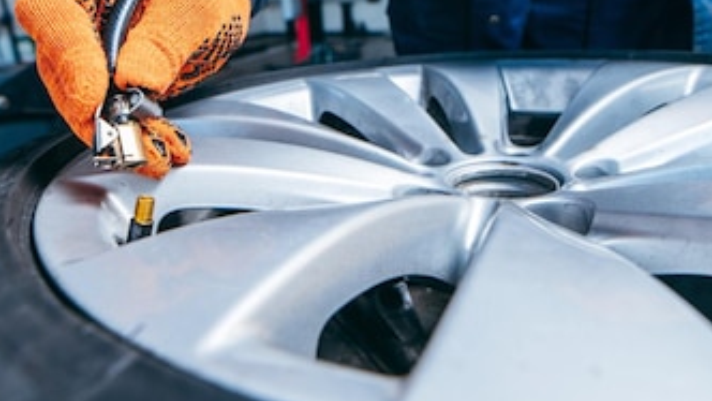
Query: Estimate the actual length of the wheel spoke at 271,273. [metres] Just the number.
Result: 0.177
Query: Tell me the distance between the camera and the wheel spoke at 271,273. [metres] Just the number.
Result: 0.277
